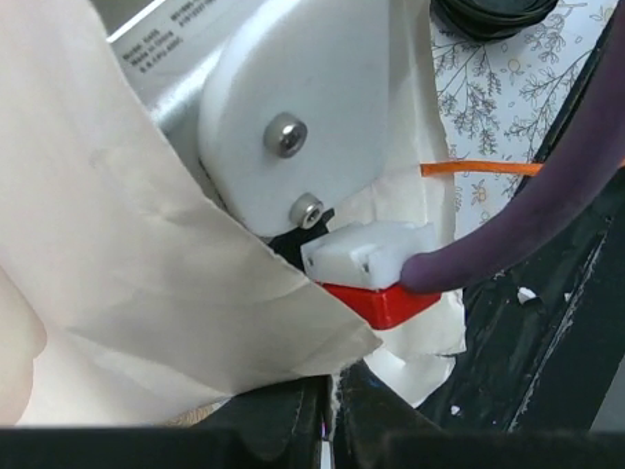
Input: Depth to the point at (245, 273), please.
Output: ~0.079 m.
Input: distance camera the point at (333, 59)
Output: ~0.074 m.
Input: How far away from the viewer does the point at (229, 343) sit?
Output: ~0.090 m.
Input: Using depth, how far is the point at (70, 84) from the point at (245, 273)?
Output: ~0.033 m.
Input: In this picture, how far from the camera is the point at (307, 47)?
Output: ~0.070 m.
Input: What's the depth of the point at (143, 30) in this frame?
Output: ~0.073 m.
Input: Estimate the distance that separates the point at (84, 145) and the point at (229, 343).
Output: ~0.039 m.
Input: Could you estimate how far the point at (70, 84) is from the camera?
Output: ~0.068 m.
